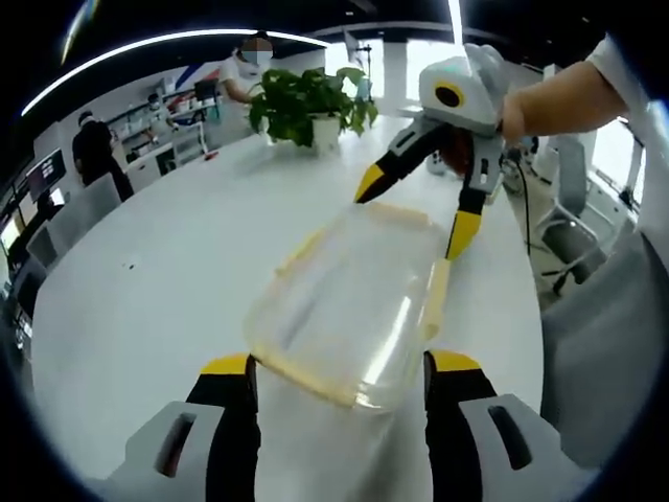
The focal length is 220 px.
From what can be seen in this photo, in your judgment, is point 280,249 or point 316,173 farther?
point 316,173

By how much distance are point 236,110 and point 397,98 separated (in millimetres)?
4410

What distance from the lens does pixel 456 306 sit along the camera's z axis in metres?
0.207

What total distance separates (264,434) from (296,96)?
0.626 m

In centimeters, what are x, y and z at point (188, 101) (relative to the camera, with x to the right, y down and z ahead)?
(-303.5, -299.0, 288.2)

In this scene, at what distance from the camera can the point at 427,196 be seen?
1.303 feet

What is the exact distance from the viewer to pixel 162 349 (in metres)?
0.166

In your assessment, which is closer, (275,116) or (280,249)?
(280,249)

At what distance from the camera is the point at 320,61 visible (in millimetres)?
4078

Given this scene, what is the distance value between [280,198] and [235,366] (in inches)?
14.15

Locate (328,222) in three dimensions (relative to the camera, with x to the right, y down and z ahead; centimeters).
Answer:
(-1.8, -4.4, 33.3)

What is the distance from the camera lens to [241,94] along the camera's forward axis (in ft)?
3.286

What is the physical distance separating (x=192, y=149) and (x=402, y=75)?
14.841 feet

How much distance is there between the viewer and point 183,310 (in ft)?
0.687

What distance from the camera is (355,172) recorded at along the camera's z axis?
490 millimetres

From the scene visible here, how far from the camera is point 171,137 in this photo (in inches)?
70.49

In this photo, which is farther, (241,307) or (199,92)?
(199,92)
